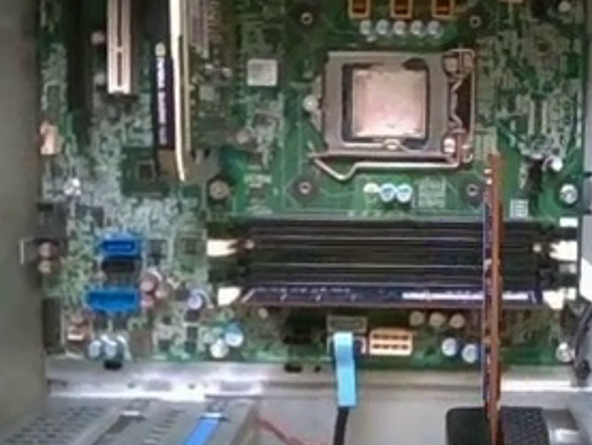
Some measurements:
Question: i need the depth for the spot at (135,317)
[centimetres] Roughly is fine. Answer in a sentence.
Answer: The z-distance from the camera to the spot at (135,317) is 40 centimeters.

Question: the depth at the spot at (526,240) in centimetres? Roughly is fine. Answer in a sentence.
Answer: The camera sees the spot at (526,240) at a depth of 36 centimeters.

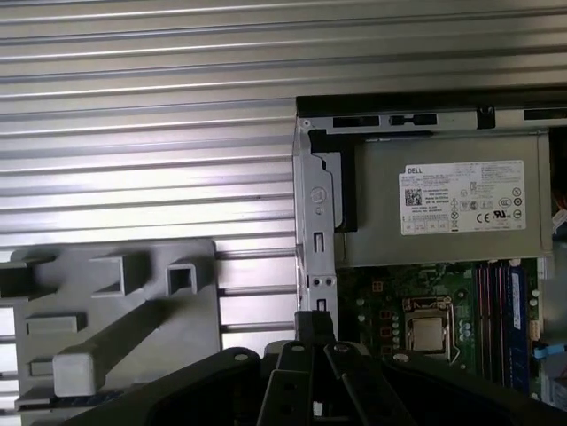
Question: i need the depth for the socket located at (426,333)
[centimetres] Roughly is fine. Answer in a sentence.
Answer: The z-distance from the camera to the socket located at (426,333) is 35 centimeters.

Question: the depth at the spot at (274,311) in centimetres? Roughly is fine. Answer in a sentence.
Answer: The camera sees the spot at (274,311) at a depth of 37 centimeters.

